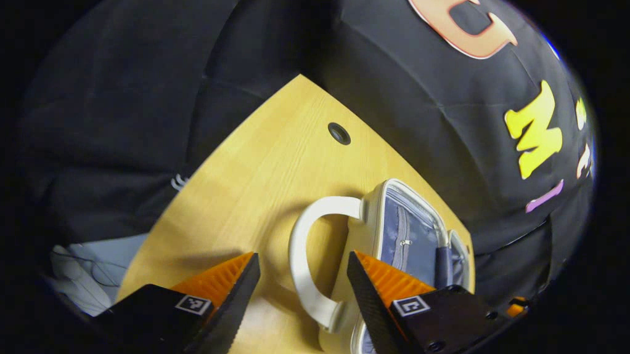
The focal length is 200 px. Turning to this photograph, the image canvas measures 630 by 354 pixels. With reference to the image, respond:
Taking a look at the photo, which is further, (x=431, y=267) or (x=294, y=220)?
(x=431, y=267)

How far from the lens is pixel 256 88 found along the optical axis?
1.439 feet

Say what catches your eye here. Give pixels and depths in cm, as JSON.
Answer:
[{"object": "handle", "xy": [300, 258], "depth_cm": 12.5}]

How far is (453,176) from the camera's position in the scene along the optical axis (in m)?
0.531

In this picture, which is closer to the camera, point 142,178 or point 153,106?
point 153,106

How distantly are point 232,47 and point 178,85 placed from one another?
0.160 meters

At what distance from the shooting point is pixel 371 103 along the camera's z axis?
0.421 metres

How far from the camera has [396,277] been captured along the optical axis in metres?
0.095

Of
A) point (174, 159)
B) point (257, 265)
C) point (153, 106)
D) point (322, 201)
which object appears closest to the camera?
point (257, 265)

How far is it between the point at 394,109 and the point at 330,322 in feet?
1.546

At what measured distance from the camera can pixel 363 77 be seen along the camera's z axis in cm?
37.6

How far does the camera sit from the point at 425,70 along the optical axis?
323 millimetres

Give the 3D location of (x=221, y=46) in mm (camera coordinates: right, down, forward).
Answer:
(-206, -332, 311)

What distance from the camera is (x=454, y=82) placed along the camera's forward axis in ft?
1.053

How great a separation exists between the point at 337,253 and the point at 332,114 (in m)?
0.295

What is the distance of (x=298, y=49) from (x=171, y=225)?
1.416ft

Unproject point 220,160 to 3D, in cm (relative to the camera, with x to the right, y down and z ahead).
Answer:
(-9.2, -1.8, 17.8)

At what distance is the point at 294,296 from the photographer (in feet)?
0.501
